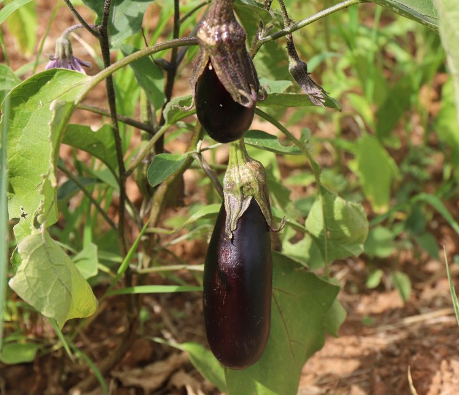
How wide does the hand have to open to take the large dark purple eggplant at 239,289? In mm, please. A rough figure will do. 57mm
Of the two, the thin green stem at 312,169 and the dry brown leaf at 151,373, which is closest to the camera? the thin green stem
Can you tell me whether the spiny green calyx at 244,187 or the thin green stem at 312,169 is the bigger object? the thin green stem
Let me know the length of the large dark purple eggplant at 239,289. In mm, please. A rough figure will do. 146mm
